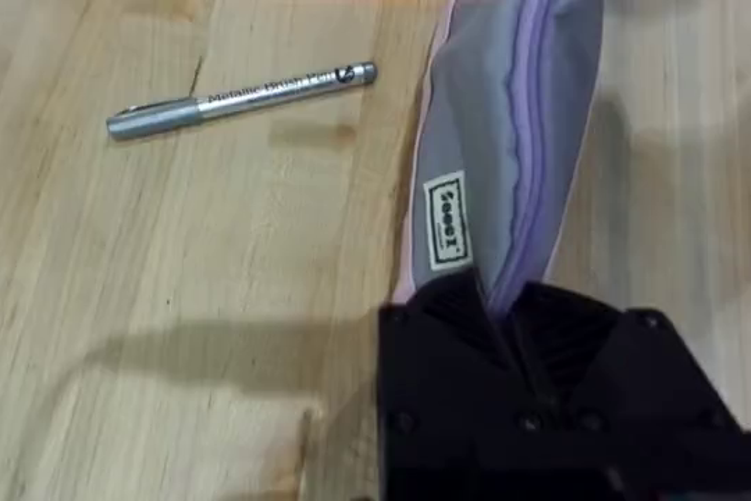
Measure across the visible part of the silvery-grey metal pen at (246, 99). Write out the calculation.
True size ≈ 14.2 cm
Edges: (107, 127), (376, 74)
Size in pixels = sqrt((376 - 107)^2 + (127 - 74)^2) = 274 px
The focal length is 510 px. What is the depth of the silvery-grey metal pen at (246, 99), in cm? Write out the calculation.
Distance from the camera = focal length * true size / size in pixels = 510 * 14.2 / 274 = 26.4 cm
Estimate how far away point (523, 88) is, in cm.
18.6
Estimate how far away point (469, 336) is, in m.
0.153
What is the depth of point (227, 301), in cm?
24.7
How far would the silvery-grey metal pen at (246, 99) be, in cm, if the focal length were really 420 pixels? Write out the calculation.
Distance from the camera = focal length * true size / size in pixels = 420 * 14.2 / 274 = 21.8 cm
